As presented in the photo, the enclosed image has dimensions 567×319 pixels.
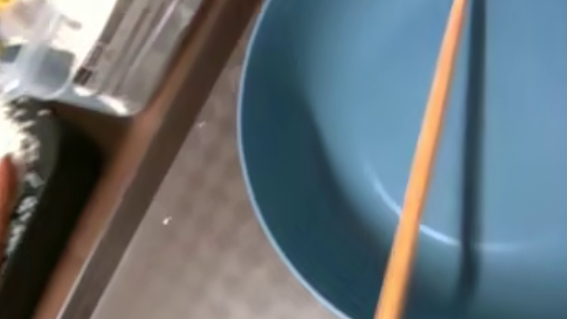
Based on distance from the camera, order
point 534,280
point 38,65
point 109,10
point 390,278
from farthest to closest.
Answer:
point 109,10
point 38,65
point 534,280
point 390,278

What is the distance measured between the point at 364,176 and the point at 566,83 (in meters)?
0.093

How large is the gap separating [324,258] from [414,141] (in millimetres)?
70

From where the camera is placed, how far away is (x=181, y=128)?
0.314 meters

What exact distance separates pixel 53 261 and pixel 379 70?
238 millimetres

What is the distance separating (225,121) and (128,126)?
7.2cm

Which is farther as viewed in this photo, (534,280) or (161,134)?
(161,134)

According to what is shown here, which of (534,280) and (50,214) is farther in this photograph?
(50,214)

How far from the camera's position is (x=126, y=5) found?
273 mm

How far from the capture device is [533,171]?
23.2cm

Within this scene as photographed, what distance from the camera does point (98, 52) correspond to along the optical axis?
10.86 inches

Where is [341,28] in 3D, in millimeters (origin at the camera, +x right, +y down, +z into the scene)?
(27, -62, 263)

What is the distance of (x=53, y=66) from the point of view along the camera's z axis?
25.8cm

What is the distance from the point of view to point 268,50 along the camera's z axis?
0.816ft

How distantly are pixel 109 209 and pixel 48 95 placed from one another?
90mm

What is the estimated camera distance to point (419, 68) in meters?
0.259

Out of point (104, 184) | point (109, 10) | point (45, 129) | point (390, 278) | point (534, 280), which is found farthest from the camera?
point (45, 129)

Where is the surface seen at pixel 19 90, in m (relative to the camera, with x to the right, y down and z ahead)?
(-0.123, -0.032, 0.245)

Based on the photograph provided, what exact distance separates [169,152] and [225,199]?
0.048 meters

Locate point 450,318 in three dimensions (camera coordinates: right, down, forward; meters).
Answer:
(0.069, 0.066, 0.222)

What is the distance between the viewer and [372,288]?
0.231 m

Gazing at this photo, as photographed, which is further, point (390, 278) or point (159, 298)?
point (159, 298)

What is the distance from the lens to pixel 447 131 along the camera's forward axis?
25.0 cm
